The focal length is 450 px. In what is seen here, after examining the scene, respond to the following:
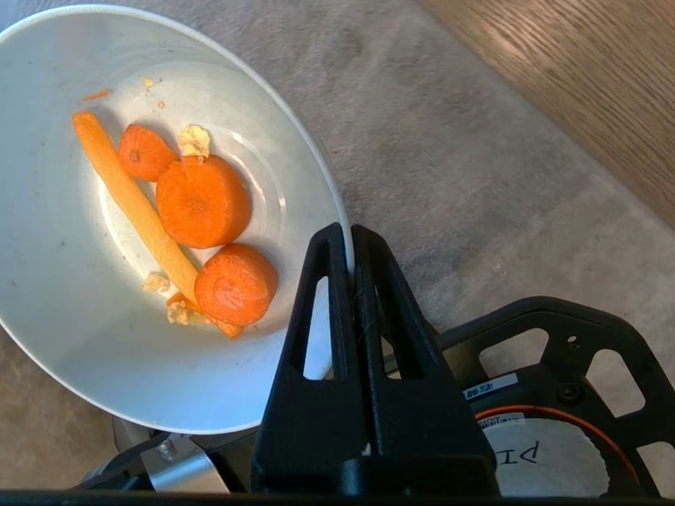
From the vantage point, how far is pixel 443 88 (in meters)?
0.672

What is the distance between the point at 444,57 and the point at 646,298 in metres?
0.477

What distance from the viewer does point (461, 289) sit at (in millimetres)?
754

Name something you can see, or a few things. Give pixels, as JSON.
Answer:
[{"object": "scraps", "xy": [190, 217]}]

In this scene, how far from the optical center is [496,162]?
27.21 inches

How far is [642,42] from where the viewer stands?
62.2cm

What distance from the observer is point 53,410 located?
0.968m

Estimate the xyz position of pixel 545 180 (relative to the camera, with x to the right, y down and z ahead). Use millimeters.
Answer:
(308, -107, 688)

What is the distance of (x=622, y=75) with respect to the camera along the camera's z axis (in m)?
0.637

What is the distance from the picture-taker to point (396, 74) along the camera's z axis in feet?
2.213

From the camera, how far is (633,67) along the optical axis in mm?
632

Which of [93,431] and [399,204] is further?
[93,431]

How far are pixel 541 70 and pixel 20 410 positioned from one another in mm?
1231

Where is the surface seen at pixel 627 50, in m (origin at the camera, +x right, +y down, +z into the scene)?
(0.389, -0.273, 0.628)

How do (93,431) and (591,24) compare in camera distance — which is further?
(93,431)

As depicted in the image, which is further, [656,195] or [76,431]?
[76,431]

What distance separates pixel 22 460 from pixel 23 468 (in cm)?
2.2

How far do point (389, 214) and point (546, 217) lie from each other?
0.235 meters
